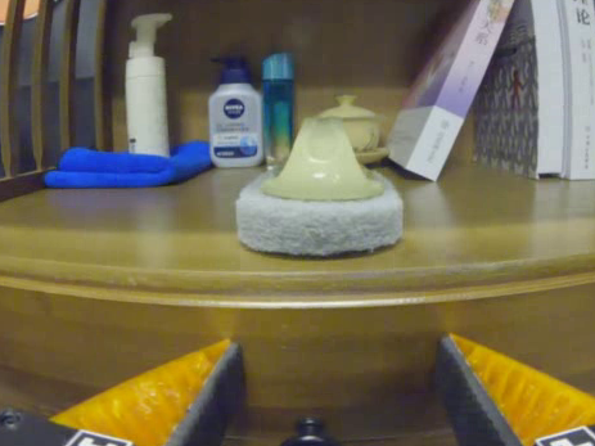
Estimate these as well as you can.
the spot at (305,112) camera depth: 46.0 centimetres
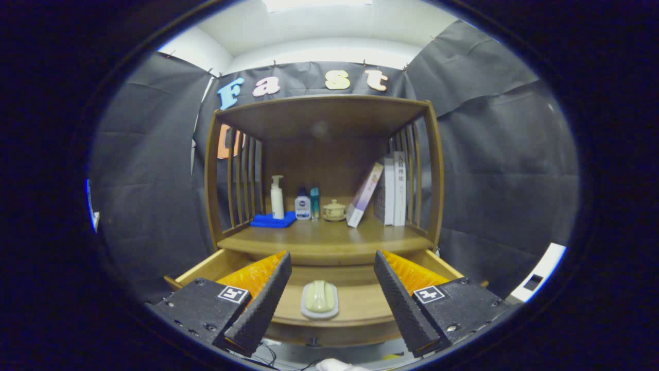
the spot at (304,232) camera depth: 47.1 centimetres
